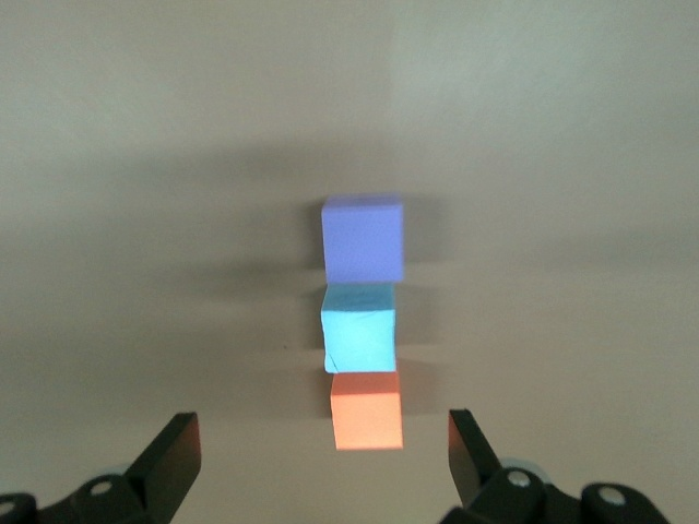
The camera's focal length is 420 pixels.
Which one is more distant from the lens: the point at (668,382) or the purple block at (363,239)? Answer: the point at (668,382)
How far does the point at (575,341) lie from the point of view of this shot (centimeters)? Answer: approximately 40.7 cm
Please tell me the depth of the point at (149,361) as seen from the camera. (in centimeters) Answer: approximately 43.8 cm
Is the point at (475,484) or is the orange block at (368,409) the farther one from the camera? Answer: the orange block at (368,409)
Quick one: depth of the blue block at (359,325) (centimeters)? Answer: approximately 34.9 cm
Camera-to-point at (552,183) range (centimeters)? Answer: approximately 35.6 cm
How far is it from the blue block at (359,325) over to the point at (149,361) (centimeters)? Answer: approximately 24.1 cm
What's the distance from my viewpoint to the point at (521,200) (centimeters)? Answer: approximately 36.2 cm
